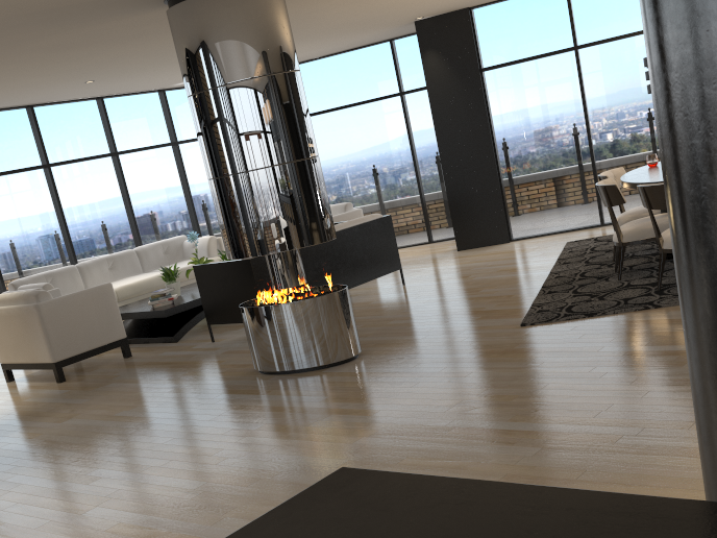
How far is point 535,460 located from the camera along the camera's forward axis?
13.2ft

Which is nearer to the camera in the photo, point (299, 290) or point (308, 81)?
point (299, 290)

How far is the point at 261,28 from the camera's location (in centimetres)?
635

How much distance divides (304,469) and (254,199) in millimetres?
2504

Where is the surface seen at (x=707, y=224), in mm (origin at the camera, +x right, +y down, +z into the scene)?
(697, -88, 1850)

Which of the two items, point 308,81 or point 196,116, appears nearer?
point 196,116

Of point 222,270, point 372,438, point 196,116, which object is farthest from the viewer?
point 222,270

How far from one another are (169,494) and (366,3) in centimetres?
566

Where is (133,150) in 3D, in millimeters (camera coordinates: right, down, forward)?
(-2886, -1504, 12086)

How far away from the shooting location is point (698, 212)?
1.86 m

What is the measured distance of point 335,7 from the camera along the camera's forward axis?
8697 mm

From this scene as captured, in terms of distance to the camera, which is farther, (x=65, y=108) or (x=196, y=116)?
(x=65, y=108)

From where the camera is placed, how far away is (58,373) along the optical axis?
27.3 feet

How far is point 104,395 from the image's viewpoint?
24.2 ft

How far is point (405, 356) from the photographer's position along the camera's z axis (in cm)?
653

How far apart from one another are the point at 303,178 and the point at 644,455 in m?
3.41

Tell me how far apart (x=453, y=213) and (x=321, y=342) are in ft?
16.6

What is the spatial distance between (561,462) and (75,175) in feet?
29.2

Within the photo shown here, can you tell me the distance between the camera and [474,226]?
444 inches

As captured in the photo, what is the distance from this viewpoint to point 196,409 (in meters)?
6.29

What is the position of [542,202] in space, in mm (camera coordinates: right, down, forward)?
(2193, -780, 11078)

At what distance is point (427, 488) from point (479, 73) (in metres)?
10.2

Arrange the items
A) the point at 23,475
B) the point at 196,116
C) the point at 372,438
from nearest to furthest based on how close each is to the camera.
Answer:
the point at 372,438
the point at 23,475
the point at 196,116
